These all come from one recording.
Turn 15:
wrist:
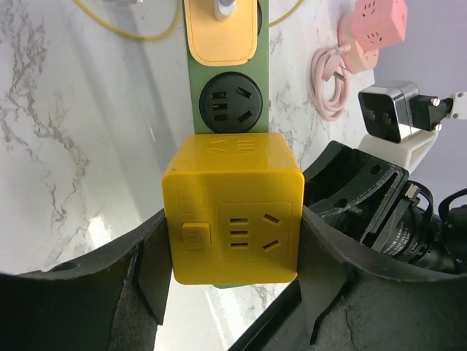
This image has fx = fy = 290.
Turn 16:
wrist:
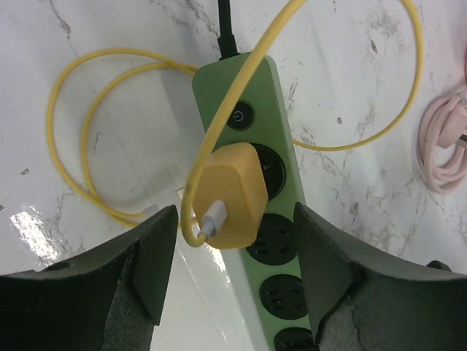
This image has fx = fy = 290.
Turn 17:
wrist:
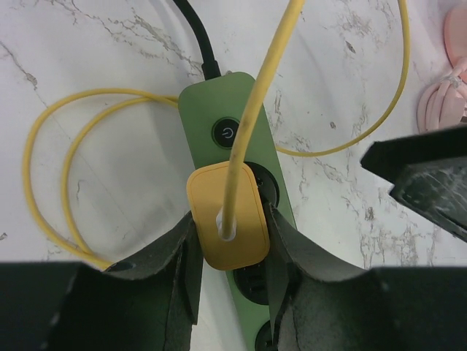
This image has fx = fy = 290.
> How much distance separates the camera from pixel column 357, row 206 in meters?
0.244m
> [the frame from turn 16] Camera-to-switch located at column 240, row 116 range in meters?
0.159m
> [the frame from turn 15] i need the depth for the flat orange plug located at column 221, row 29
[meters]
0.140m
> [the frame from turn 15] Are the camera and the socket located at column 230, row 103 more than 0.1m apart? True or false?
true
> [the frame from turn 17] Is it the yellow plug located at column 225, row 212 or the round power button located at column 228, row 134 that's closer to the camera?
the yellow plug
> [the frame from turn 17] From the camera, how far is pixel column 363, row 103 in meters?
0.259m
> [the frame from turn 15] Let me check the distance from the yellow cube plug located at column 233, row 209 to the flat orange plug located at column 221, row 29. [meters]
0.089m
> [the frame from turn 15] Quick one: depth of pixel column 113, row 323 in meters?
0.071m
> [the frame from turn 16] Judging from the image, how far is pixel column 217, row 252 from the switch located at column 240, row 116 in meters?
0.105m
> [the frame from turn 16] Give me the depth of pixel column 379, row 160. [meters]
0.279m
